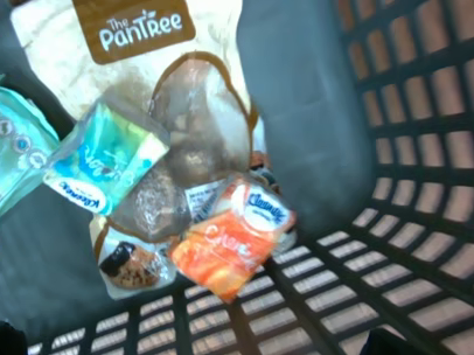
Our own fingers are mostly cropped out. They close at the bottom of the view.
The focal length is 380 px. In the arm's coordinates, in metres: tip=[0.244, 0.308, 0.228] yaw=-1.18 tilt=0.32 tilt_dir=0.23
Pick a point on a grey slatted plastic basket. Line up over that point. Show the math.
Grey slatted plastic basket: at (437, 270)
Where the gripper would land: (176, 226)
Gap right in the image ≈ 0.138 m
Gap up in the image ≈ -0.011 m
Image right, in the arm's axes = (cos(yaw), sin(yaw)) = (cos(-1.18), sin(-1.18)) = (0.381, -0.925)
Image up, in the arm's axes = (-sin(yaw), cos(yaw)) = (0.925, 0.381)
Move = gap right × image right + gap up × image up = 0.138 × (0.381, -0.925) + (-0.011) × (0.925, 0.381) = (0.042, -0.132) m
New position = tip + move = (0.244, 0.308) + (0.042, -0.132) = (0.286, 0.176) m
Distance to move = √(0.042² + (-0.132)²) = 0.139 m
Lined up before the move (within 0.02 m)? 0.139 ≥ 0.02, so no
